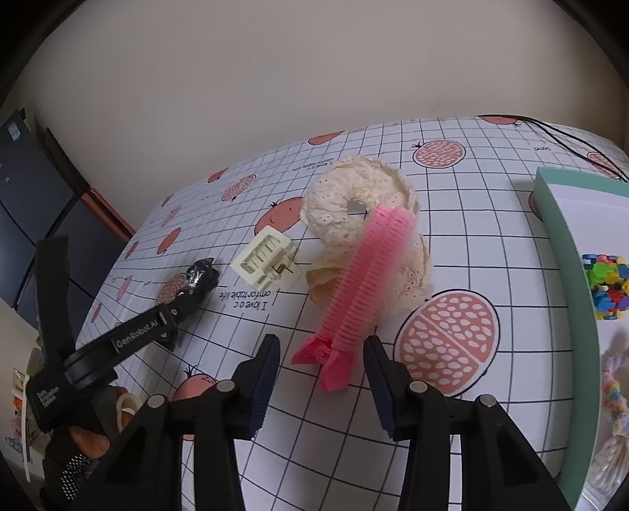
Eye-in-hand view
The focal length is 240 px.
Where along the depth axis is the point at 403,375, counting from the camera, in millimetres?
Maybe 82 mm.
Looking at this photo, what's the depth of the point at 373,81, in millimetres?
About 296 mm.
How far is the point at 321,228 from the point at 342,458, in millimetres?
They're about 157 mm apart.
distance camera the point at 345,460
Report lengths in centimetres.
Its depth is about 10.7 cm.
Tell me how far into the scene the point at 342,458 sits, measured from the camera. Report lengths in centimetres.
I'd estimate 10.8 cm.
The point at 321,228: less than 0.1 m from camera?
no
